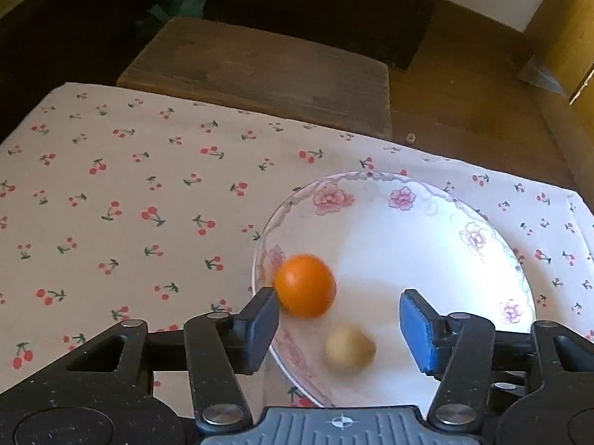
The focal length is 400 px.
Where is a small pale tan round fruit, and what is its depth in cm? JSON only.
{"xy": [349, 348], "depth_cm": 20.3}
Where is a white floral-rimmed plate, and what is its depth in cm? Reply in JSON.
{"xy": [469, 229], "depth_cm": 28.6}
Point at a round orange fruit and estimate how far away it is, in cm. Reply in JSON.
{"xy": [304, 284], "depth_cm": 20.5}
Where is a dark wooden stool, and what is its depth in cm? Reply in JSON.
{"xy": [258, 77], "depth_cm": 37.5}
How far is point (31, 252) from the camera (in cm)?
19.3
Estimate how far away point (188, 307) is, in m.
0.213
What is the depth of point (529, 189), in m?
0.373
